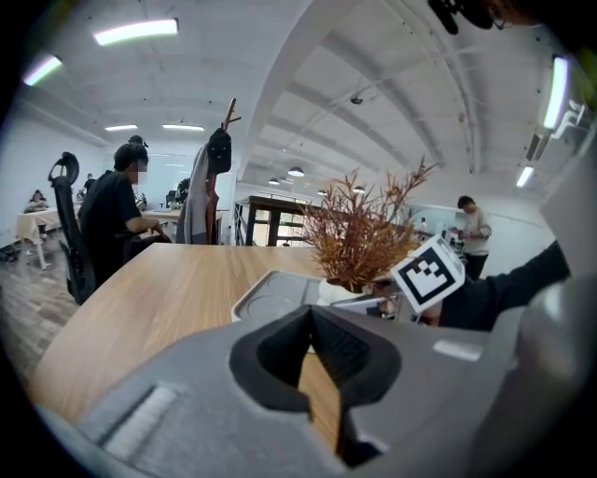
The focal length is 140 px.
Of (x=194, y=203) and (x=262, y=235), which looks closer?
(x=194, y=203)

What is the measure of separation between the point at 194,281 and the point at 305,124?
4.888m

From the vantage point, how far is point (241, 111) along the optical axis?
9.632 ft

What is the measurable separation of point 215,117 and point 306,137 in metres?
2.954

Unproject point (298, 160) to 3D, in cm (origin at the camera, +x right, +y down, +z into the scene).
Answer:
(-22.1, -331.7, 561.0)

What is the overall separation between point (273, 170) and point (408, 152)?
17.636 feet

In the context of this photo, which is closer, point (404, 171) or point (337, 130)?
point (337, 130)

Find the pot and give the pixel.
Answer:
(340, 288)

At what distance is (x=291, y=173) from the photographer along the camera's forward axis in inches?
161.83

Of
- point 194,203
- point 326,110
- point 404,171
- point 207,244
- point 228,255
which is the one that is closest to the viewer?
point 228,255

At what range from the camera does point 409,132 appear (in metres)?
2.800

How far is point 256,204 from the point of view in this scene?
770 mm

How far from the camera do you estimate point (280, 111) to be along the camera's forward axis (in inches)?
120.86

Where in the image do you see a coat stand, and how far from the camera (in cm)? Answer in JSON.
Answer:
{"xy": [212, 199], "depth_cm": 81.7}

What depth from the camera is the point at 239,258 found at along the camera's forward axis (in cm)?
51.7

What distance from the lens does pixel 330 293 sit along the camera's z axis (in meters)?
0.243

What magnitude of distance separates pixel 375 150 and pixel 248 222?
5.510 metres

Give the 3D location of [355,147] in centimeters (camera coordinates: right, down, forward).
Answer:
(187.1, -326.3, 442.1)

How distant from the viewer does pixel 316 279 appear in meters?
0.397
